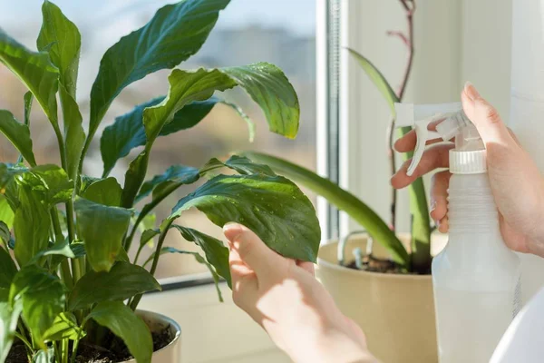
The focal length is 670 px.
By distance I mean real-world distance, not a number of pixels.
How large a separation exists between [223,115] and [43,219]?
45 centimetres

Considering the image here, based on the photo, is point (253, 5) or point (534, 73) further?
point (253, 5)

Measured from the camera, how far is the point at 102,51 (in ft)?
2.79

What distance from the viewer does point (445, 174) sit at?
2.36ft

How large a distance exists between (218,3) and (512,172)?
0.30m

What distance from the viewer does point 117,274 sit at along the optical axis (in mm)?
523

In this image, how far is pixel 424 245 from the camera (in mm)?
833

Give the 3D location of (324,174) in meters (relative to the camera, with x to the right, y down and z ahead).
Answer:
(0.08, -0.01, 1.07)

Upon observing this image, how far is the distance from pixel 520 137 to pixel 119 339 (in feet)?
1.46

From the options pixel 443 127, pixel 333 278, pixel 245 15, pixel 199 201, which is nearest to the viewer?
pixel 199 201

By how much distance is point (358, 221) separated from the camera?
2.61 feet

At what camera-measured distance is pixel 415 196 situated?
32.3 inches

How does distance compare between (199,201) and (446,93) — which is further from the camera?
(446,93)

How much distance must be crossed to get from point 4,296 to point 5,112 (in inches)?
5.9

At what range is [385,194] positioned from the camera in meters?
1.09

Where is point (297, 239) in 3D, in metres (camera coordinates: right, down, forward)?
(0.02, 0.04, 0.48)

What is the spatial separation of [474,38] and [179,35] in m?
0.62

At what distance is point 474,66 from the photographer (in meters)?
1.06

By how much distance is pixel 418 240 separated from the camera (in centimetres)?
83

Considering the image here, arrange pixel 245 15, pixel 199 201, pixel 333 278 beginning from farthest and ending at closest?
1. pixel 245 15
2. pixel 333 278
3. pixel 199 201

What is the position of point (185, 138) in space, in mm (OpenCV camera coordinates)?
(-120, -60, 921)

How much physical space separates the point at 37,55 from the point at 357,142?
2.19ft

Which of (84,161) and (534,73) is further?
(84,161)
